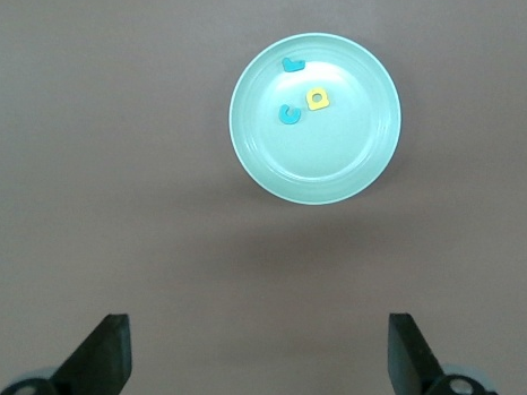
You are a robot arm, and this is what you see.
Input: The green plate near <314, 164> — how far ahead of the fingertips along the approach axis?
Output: 0.373 m
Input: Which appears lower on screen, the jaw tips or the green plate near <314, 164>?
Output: the jaw tips
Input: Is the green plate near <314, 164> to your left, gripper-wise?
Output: no
